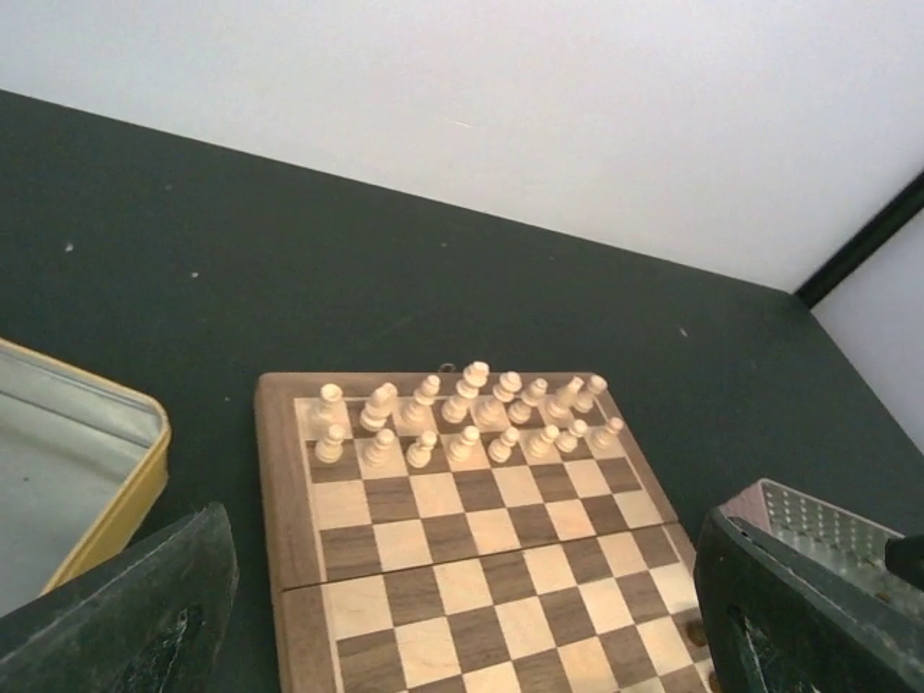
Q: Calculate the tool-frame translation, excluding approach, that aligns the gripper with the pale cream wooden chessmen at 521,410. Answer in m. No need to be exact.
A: Right: 0.04 m and down: 0.15 m.
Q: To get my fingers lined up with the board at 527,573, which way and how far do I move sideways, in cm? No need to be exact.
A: Right: 4 cm.
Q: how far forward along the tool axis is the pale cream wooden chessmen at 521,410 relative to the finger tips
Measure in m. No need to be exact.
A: 0.29 m.
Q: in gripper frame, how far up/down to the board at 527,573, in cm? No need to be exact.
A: Down: 20 cm.
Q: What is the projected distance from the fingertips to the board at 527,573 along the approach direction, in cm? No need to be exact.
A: 18 cm.
